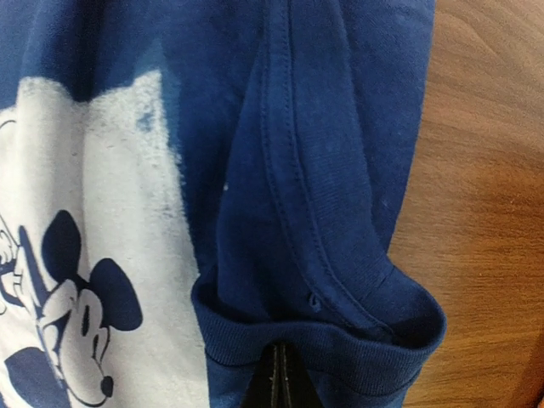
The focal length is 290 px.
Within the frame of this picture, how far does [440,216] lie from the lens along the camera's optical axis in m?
0.099

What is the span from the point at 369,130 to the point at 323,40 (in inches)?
1.30

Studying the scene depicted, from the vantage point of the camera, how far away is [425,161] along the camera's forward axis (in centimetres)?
9.7

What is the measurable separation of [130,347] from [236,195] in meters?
0.072

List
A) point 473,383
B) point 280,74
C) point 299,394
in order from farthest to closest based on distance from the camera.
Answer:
point 473,383, point 280,74, point 299,394

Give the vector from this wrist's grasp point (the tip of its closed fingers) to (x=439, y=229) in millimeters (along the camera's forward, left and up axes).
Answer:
(7, -62, 44)

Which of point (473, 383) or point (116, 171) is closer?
point (116, 171)

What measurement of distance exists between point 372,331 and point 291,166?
0.207 ft

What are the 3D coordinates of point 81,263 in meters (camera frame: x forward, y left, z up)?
(0.082, 0.067, -0.021)

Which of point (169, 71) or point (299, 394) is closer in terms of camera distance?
point (299, 394)

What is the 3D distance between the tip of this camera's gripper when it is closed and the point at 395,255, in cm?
5.5

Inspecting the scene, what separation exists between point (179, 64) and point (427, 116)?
0.091 metres

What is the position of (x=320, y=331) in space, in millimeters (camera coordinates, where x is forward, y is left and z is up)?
(87, -15, -42)

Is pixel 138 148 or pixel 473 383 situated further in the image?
pixel 473 383

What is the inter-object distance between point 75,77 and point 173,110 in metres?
0.039

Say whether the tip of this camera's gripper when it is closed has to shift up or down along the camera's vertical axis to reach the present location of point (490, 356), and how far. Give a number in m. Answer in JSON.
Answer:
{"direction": "down", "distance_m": 0.025}

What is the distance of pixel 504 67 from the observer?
9.8 centimetres

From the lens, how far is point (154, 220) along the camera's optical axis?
8.6 centimetres

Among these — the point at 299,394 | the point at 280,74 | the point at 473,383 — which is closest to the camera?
the point at 299,394

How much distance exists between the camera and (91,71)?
80mm

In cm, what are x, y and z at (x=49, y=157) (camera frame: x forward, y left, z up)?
(7.0, 7.0, 1.4)

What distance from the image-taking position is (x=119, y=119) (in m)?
0.083

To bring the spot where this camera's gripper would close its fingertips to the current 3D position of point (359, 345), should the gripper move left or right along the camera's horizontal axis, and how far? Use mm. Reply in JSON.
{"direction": "right", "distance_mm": 24}

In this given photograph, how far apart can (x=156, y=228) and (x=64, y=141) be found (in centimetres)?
4.3

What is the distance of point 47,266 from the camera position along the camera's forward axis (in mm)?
67

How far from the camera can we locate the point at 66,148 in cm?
7.6

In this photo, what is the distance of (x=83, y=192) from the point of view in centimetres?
8.3
